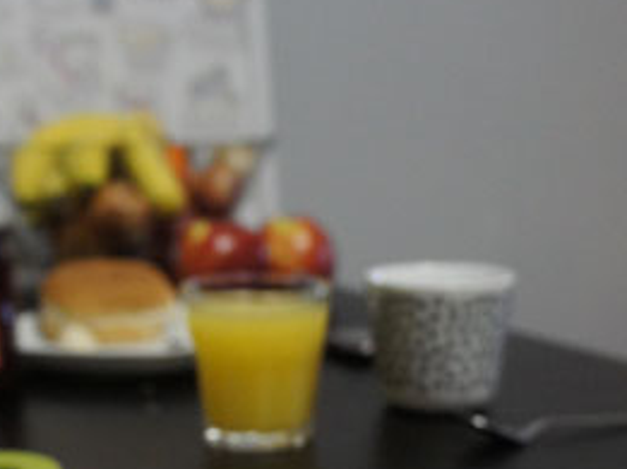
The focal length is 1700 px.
> Which is farther out, the banana at (92, 159) or the white plate with bread rolls at (106, 321)?
The banana
> How far are the white plate with bread rolls at (106, 321) and the banana at (92, 159) from each other, in centimetres?
Approximately 26 centimeters
> I'd like to know the width of the glass of juice on table. (Unit: centimetres)
Approximately 8 centimeters
